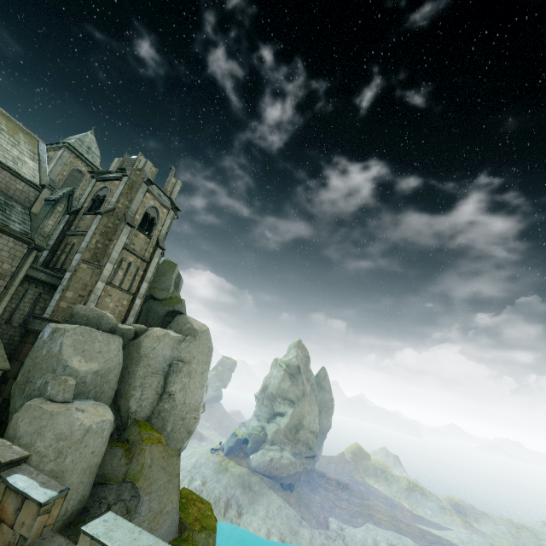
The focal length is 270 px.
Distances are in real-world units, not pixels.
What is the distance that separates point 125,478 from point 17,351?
465 inches

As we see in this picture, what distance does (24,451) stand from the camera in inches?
312

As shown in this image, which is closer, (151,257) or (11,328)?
(11,328)

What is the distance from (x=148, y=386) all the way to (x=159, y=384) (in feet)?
3.82

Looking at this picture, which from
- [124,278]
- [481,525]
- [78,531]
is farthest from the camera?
[481,525]

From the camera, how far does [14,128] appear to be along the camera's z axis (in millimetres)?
24078

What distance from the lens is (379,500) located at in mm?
59625

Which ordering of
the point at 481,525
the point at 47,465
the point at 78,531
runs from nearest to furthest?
the point at 47,465 → the point at 78,531 → the point at 481,525

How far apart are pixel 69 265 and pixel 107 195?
7.29 meters

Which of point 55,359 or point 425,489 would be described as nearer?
point 55,359

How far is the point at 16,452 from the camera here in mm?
7820

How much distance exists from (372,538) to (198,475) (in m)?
30.5

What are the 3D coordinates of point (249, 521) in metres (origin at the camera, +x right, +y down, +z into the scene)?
(-3.73, 39.51, 43.38)

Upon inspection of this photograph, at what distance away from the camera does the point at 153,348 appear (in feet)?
69.6

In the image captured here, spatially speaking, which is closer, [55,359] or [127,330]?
[55,359]

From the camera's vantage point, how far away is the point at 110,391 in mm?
18859

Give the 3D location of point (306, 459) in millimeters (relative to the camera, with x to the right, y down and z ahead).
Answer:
(6967, 38536, 56438)

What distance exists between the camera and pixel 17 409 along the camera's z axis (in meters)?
16.1

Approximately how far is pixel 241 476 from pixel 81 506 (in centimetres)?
4218

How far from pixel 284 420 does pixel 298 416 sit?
3173 millimetres

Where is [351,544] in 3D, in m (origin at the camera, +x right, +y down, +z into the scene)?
(12.29, 42.77, 42.97)

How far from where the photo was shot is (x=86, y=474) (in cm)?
1498

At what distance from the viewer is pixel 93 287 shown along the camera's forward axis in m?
21.6
